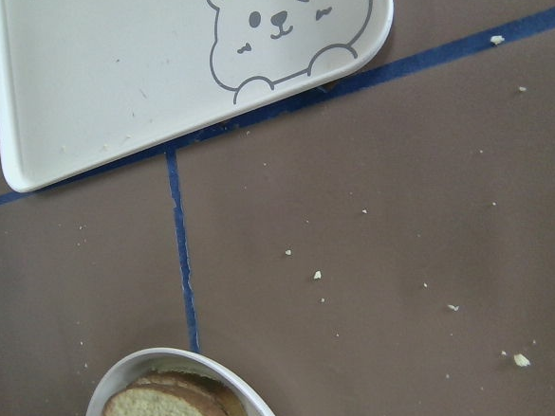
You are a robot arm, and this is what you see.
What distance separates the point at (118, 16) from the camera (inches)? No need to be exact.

14 in

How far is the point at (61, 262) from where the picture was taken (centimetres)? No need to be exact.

39 cm

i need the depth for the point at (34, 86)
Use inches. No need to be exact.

16 in

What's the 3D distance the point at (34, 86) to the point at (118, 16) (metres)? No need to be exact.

0.12 m

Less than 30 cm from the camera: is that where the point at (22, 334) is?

no

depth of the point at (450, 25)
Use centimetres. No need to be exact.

23 cm

